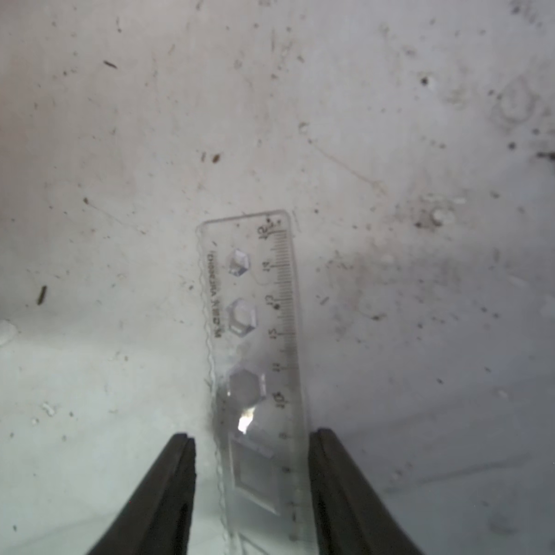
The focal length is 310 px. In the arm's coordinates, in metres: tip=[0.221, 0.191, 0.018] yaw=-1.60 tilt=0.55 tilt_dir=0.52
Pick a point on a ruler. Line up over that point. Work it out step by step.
Ruler: at (247, 257)
Going straight down, the gripper lands at: (260, 435)
Error right in the picture ≈ -0.005 m
Error up in the picture ≈ 0.056 m
Picture right, in the arm's axes = (cos(yaw), sin(yaw)) = (cos(-1.60), sin(-1.60)) = (-0.029, -1.000)
Picture up, in the arm's axes = (-sin(yaw), cos(yaw)) = (1.000, -0.029)
Move = error right × picture right + error up × picture up = -0.005 × (-0.029, -1.000) + 0.056 × (1.000, -0.029) = (0.056, 0.003) m
New position = tip + move = (0.221, 0.191) + (0.056, 0.003) = (0.277, 0.194) m
Length of the move = √(0.056² + 0.003²) = 0.056 m
Lined up before moving (within 0.02 m)? 0.056 ≥ 0.02, so no
